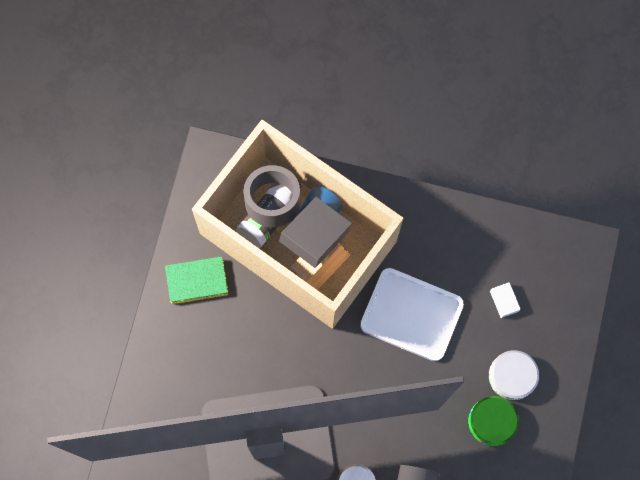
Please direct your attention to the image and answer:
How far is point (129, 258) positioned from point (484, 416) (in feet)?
4.169

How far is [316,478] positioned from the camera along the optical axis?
2169 millimetres

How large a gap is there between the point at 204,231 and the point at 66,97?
1.176 metres

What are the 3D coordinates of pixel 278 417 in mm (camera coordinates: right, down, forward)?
(-61, 259, 1819)

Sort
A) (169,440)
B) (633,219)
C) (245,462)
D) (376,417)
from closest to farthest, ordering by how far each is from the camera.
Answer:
(169,440)
(376,417)
(245,462)
(633,219)

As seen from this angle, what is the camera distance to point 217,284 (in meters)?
2.236

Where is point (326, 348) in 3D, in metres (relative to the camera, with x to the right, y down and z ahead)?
(0.012, 0.195, 2.234)

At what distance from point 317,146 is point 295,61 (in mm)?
242

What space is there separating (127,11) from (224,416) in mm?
1851

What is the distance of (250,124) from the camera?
10.629 ft

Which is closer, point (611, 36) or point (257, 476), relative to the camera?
point (257, 476)

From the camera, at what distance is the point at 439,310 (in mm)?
2250

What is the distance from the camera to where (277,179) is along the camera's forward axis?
2199 mm

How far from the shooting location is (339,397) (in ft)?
5.651

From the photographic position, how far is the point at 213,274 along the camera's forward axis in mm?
2240

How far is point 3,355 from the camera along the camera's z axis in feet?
10.127

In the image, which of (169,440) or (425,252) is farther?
(425,252)
